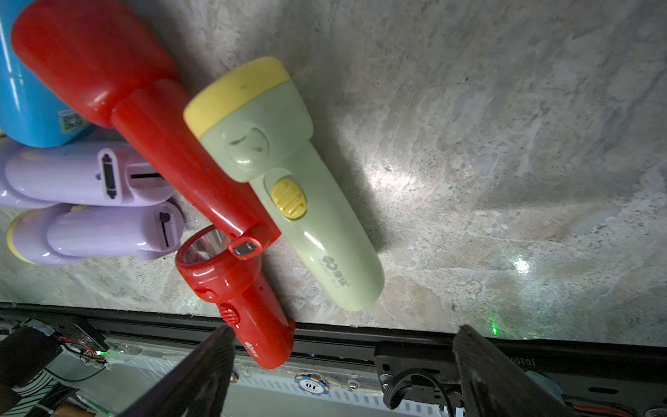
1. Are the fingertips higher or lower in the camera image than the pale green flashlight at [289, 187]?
lower
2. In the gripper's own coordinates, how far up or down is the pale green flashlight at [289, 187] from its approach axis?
51 mm up
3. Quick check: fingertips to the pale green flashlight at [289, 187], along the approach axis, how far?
roughly 28 mm
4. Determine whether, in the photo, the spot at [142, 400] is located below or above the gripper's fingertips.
below
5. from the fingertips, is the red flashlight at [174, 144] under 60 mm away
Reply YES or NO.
NO
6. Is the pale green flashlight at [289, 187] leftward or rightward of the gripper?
left
